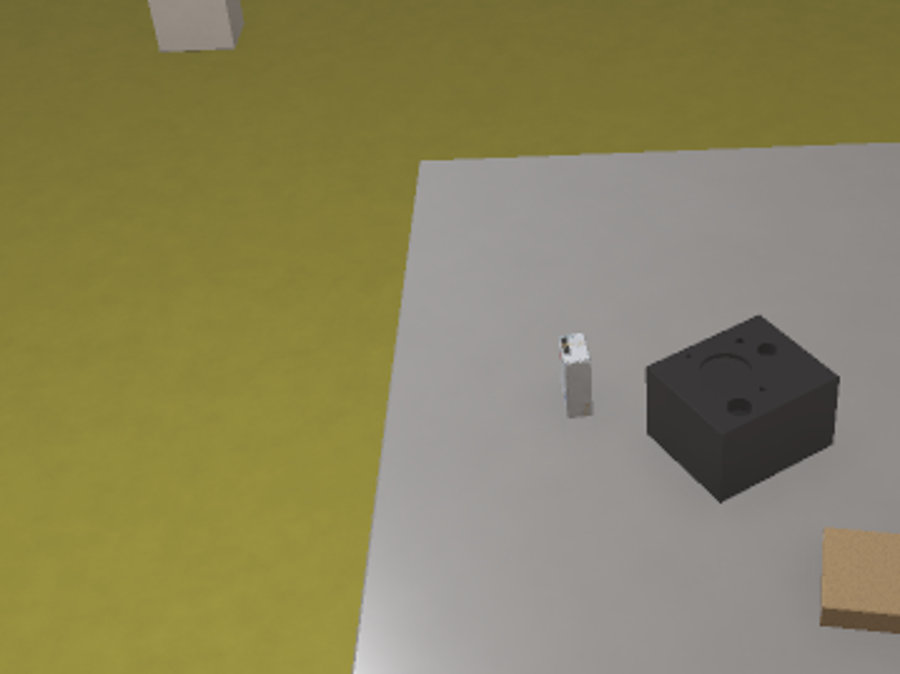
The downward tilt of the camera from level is 38°.
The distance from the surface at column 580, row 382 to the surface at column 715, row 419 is 0.138 m.
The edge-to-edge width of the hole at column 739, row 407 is 0.021 m.
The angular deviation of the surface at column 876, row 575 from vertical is 90°.
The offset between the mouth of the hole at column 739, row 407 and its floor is 0.012 m.
